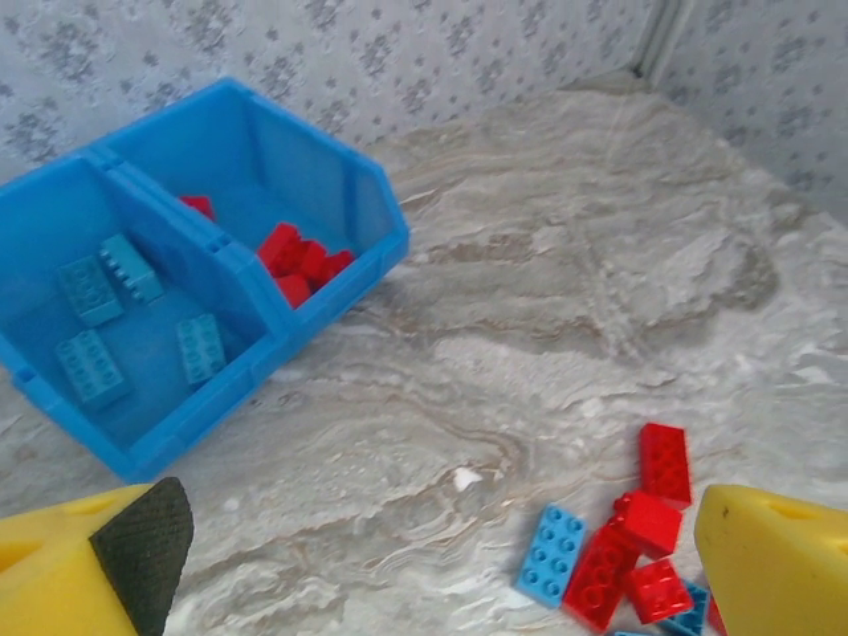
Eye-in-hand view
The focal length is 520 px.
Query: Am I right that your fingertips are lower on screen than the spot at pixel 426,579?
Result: no
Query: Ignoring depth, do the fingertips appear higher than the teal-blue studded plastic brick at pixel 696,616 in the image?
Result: yes
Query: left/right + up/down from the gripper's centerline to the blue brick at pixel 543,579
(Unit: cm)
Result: right: 7.5 cm / down: 24.7 cm
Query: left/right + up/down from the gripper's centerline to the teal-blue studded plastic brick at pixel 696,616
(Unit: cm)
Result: right: 17.8 cm / down: 26.3 cm
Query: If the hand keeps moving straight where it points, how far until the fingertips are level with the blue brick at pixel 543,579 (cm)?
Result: 17.8 cm
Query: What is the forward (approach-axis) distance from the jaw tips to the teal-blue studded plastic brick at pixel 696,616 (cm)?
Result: 16.2 cm
